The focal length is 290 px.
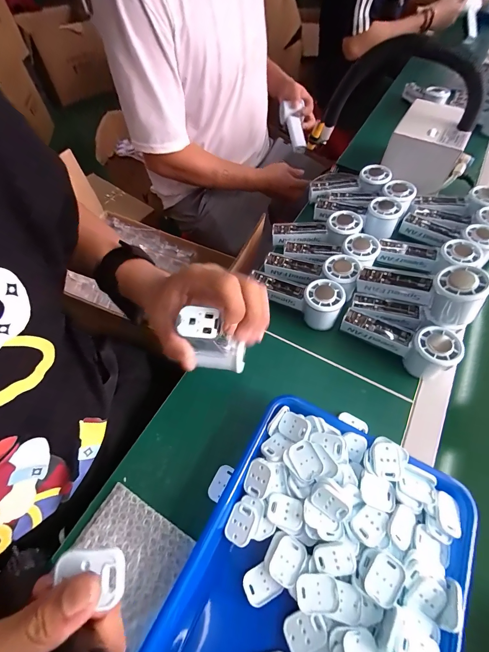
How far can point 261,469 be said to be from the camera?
12.79 inches

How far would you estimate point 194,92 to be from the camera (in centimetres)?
66.6

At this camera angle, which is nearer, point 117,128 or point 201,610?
point 201,610

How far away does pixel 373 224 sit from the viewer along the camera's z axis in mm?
527

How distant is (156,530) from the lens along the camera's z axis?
0.323 metres

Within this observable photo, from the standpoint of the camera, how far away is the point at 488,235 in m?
0.475

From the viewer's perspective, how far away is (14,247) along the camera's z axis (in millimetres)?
225

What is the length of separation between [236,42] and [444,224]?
0.593 metres

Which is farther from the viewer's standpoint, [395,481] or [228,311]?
[395,481]

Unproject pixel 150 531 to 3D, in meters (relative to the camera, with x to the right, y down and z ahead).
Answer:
(-0.105, 0.230, 0.323)

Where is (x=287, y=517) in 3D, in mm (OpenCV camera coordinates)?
(46, 206, 310)

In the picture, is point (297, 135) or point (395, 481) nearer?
point (395, 481)

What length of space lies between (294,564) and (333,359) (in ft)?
0.820

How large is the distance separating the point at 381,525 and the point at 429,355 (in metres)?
0.206

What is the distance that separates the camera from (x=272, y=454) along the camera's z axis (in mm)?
337

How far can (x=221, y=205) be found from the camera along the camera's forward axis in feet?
2.699

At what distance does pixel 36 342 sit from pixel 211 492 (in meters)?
0.246

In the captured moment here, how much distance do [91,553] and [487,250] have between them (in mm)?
606

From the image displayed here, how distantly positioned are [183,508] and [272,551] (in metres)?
0.109

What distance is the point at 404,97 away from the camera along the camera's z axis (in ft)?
2.681

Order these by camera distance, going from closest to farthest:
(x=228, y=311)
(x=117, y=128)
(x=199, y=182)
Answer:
(x=228, y=311) < (x=199, y=182) < (x=117, y=128)

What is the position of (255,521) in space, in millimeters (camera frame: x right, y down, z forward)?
(13, 212, 312)

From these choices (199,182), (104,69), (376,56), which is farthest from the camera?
(104,69)
